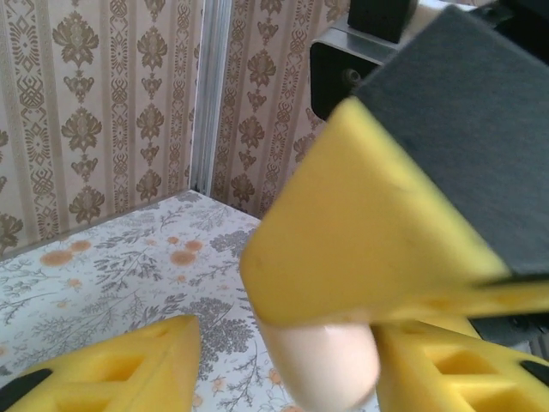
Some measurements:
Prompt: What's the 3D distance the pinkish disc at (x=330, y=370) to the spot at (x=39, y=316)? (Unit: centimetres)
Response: 45.5

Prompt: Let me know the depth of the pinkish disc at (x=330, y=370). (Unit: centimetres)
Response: 6.5

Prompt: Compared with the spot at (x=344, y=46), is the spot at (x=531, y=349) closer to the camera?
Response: No.

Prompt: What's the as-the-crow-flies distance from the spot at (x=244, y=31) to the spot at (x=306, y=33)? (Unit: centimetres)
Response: 14.0

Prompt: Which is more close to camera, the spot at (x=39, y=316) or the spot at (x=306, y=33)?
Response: spot at (x=39, y=316)

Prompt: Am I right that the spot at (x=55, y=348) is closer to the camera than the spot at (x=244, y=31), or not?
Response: Yes.

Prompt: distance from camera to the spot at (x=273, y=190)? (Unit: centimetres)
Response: 76.1

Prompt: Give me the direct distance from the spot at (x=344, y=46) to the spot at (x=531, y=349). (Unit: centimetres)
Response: 59.4

